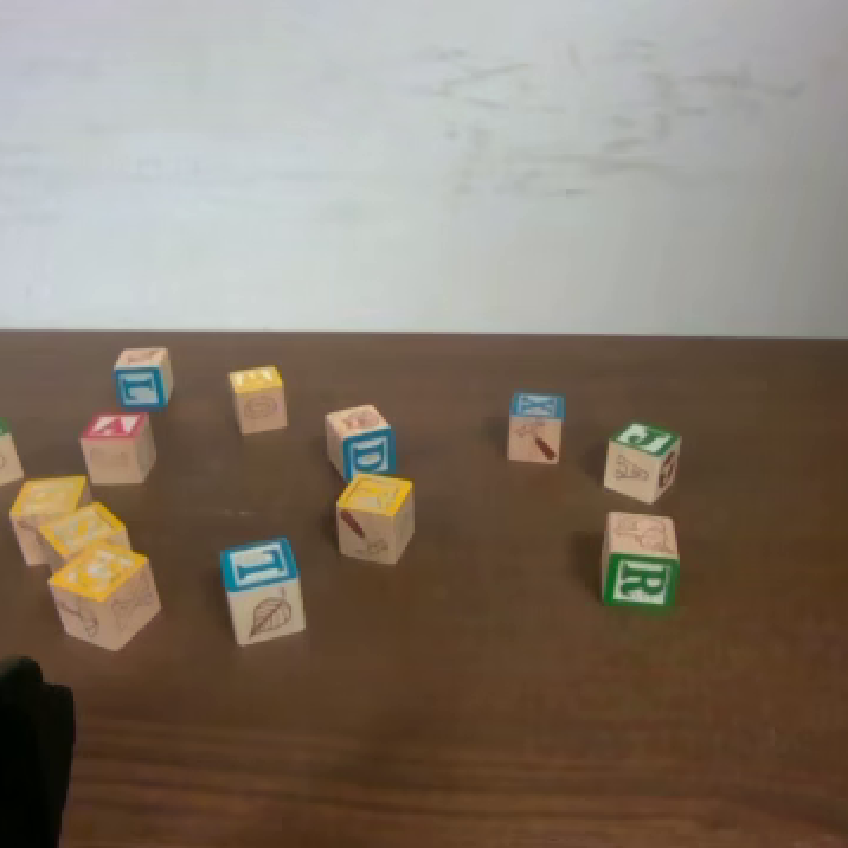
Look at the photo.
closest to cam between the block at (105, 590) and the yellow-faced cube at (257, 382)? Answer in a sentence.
Between the block at (105, 590) and the yellow-faced cube at (257, 382), the one more in the foreground is the block.

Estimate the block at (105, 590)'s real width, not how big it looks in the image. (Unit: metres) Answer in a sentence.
Width-wise, the block at (105, 590) comes in at 0.041 metres.

